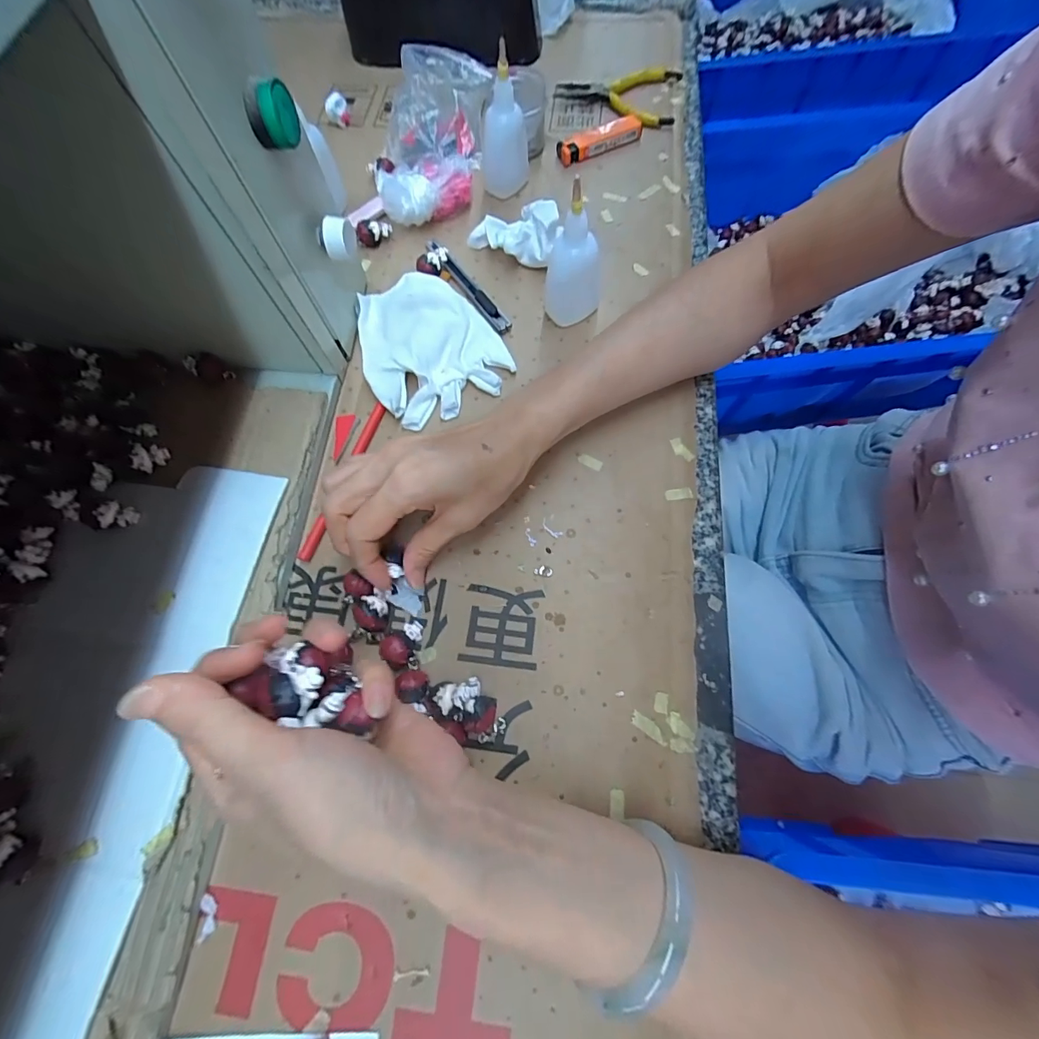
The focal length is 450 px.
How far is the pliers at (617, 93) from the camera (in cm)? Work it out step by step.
Edges: (554, 96), (673, 118)
Real size across the view: about 12.0 cm
Apparent size = sqrt((673 - 554)^2 + (118 - 96)^2) = 121 px
Distance = focal length * real size / apparent size = 450 * 12.0 / 121 = 44.6 cm
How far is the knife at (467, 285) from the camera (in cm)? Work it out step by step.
Edges: (422, 254), (511, 324)
Real size across the view: about 9.3 cm
Apparent size = sqrt((511 - 422)^2 + (324 - 254)^2) = 113 px
Distance = focal length * real size / apparent size = 450 * 9.3 / 113 = 37.0 cm
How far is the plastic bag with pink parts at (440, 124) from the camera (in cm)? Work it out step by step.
Edges: (449, 48), (411, 226)
Real size across the view: about 17.0 cm
Apparent size = sqrt((449 - 411)^2 + (226 - 48)^2) = 182 px
Distance = focal length * real size / apparent size = 450 * 17.0 / 182 = 42.0 cm
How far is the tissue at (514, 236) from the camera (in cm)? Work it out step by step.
Edges: (468, 235), (556, 235)
Real size across the view: about 7.2 cm
Apparent size = 556 - 468 = 88 px
Distance = focal length * real size / apparent size = 450 * 7.2 / 88 = 36.8 cm
